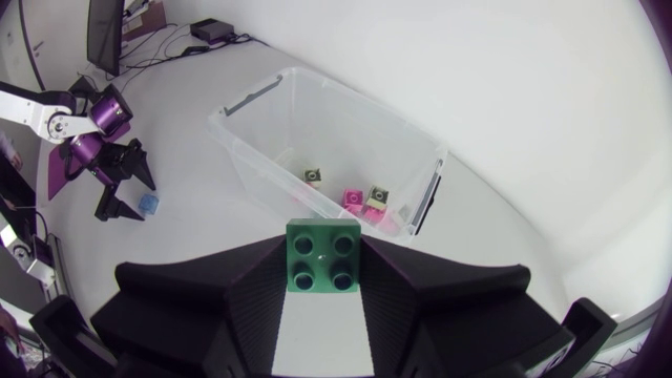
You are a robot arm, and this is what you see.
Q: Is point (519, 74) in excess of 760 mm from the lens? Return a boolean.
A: False
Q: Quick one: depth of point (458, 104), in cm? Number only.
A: 48.3
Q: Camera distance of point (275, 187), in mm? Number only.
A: 314
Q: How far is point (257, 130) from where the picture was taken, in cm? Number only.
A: 38.1
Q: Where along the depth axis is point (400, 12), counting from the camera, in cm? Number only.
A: 43.7
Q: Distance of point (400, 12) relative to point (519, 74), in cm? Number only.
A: 29.9
